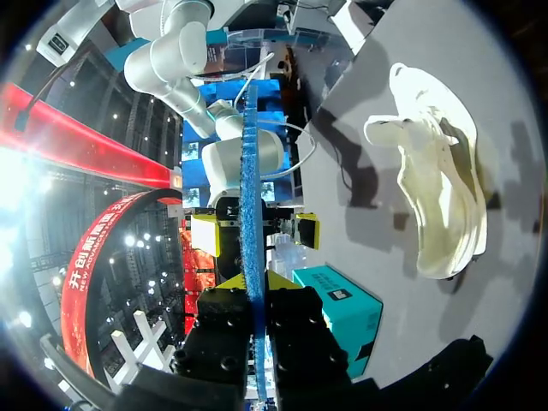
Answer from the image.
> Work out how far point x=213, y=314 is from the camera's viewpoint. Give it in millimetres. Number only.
68
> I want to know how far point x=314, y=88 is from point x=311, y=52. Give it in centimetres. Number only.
66.9
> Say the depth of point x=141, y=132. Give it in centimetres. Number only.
479.6
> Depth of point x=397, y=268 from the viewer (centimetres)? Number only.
28.3
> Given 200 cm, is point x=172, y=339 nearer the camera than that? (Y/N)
N
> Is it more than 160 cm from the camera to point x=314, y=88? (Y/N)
Y
